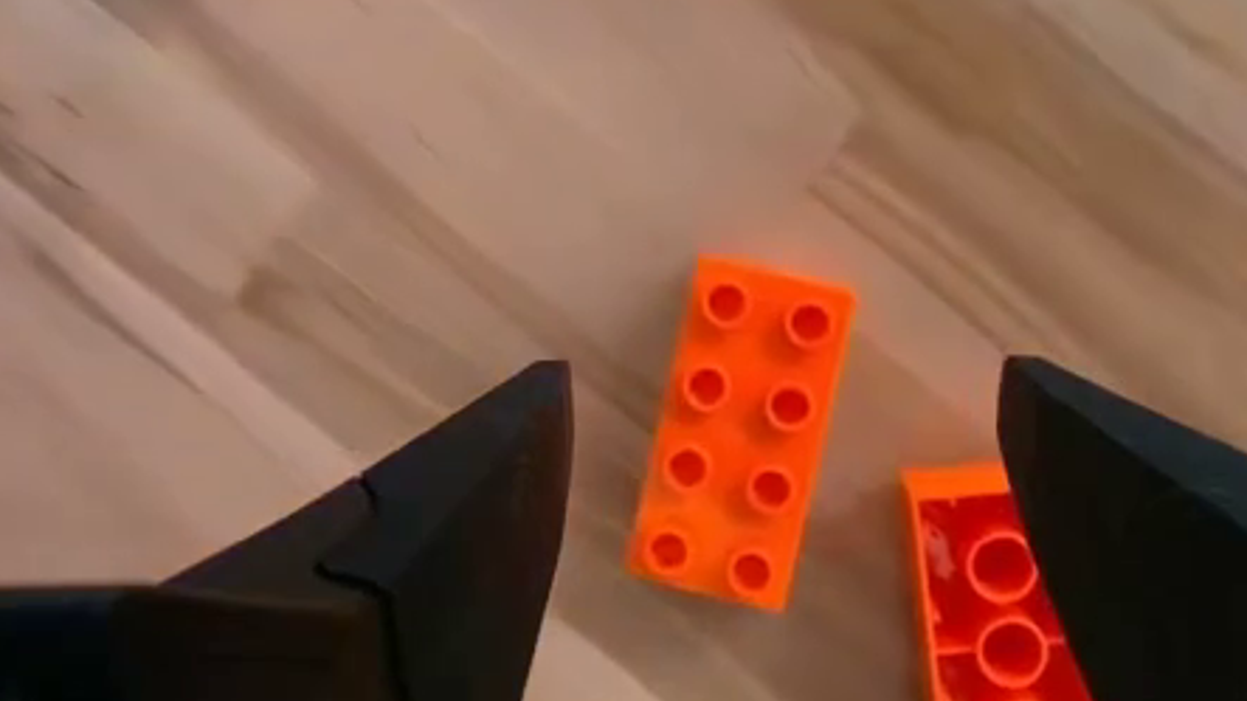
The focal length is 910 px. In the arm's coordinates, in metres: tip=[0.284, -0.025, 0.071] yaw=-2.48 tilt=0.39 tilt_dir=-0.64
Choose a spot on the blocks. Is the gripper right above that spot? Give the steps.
Blocks: at (744, 432)
Going straight down, the gripper lands at: (800, 341)
Gap right in the picture ≈ -0.010 m
Gap up in the picture ≈ -0.018 m
Picture right, in the arm's axes = (cos(yaw), sin(yaw)) = (cos(-2.48), sin(-2.48)) = (-0.789, -0.614)
Picture up, in the arm's axes = (-sin(yaw), cos(yaw)) = (0.614, -0.789)
Move = gap right × picture right + gap up × picture up = -0.010 × (-0.789, -0.614) + (-0.018) × (0.614, -0.789) = (-0.003, 0.020) m
Target = tip + move = (0.284, -0.025) + (-0.003, 0.020) = (0.281, -0.005) m
Distance to move = √((-0.003)² + 0.020²) = 0.02022 m
Lined up (within 0.02 m)? 0.02022 ≥ 0.02, so no
